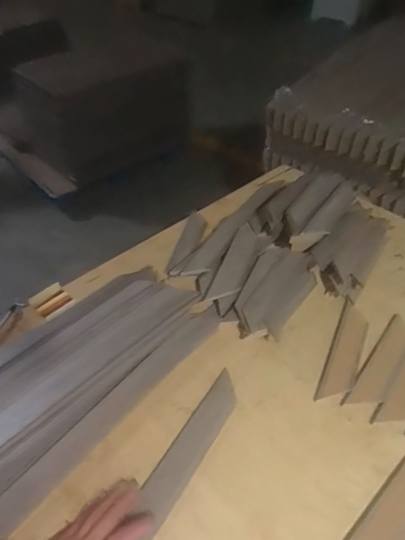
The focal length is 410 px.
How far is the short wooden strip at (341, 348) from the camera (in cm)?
68.9
